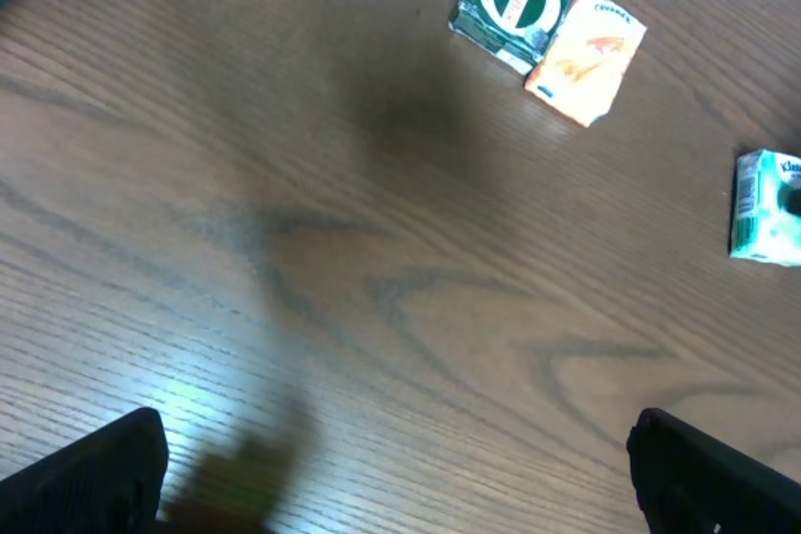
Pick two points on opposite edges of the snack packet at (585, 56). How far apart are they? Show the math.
Actual size ≈ 5.0 cm
Edges: (555, 38), (622, 78)
Size in pixels = √((622 - 555)² + (78 - 38)²) = 78 px
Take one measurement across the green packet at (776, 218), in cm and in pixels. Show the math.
Actual size ≈ 7.7 cm
Edges: (773, 263), (782, 155)
Size in pixels = √((782 - 773)² + (263 - 155)²) = 108 px
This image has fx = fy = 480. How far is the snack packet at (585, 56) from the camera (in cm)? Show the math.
Depth = focal length · actual size / size in pixels = 480 · 5.0 / 78 = 30.8 cm
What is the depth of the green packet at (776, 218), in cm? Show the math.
Depth = focal length · actual size / size in pixels = 480 · 7.7 / 108 = 34.2 cm
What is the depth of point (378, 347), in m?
0.284
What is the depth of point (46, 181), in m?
0.245
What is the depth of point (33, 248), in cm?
24.1
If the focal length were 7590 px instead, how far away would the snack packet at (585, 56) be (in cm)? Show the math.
Depth = focal length · actual size / size in pixels = 7590 · 5.0 / 78 = 486.5 cm
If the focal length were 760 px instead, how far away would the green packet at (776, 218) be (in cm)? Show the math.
Depth = focal length · actual size / size in pixels = 760 · 7.7 / 108 = 54.2 cm
